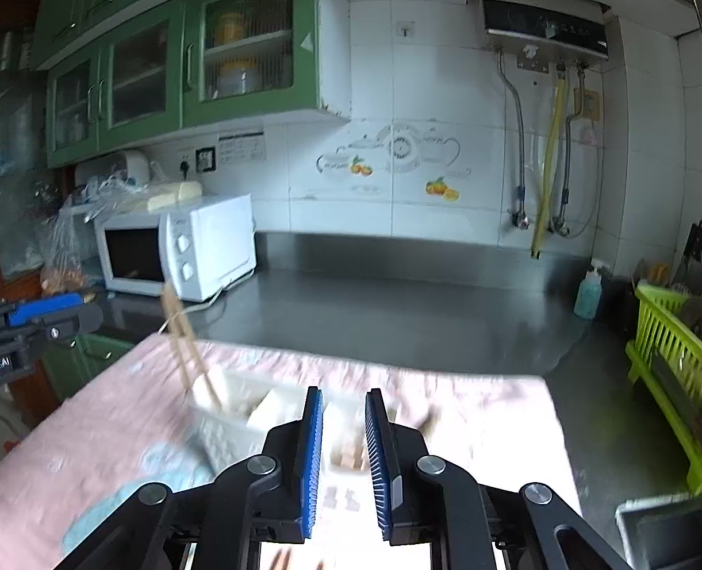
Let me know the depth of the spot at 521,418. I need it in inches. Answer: 18.0 in
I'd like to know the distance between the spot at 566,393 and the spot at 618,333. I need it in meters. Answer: 0.385 m
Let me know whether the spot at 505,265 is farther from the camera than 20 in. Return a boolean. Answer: true
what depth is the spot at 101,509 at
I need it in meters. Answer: 0.280 m
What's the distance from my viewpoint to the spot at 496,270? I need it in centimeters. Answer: 102.2 cm
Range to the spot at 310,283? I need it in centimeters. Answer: 103.2 cm
